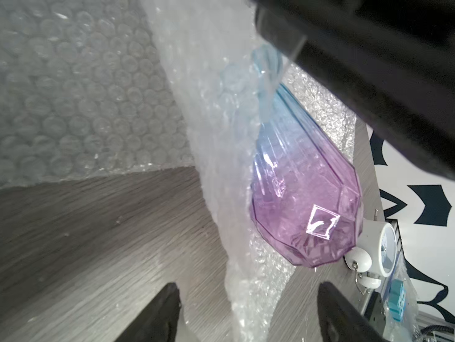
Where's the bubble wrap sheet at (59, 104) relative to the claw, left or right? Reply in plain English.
With respect to the fingers, the bubble wrap sheet at (59, 104) is located on the left.
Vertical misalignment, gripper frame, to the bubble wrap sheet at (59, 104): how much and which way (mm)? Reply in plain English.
Seen from the wrist camera, the bubble wrap sheet at (59, 104) sits off the gripper axis vertically, at 71 mm up.
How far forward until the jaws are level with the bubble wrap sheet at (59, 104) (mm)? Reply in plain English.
Along the gripper's pointing direction, the bubble wrap sheet at (59, 104) lies ahead of the fingertips by 49 mm.
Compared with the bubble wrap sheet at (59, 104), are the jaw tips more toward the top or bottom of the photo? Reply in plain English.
The jaw tips are nearer the bottom of the photo than the bubble wrap sheet at (59, 104).
